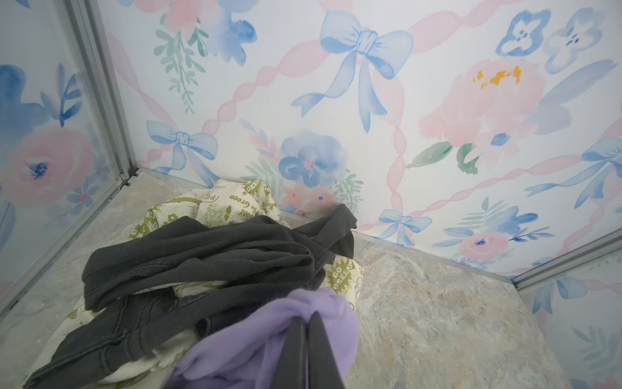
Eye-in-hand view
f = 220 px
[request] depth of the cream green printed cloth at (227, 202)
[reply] 389 millimetres
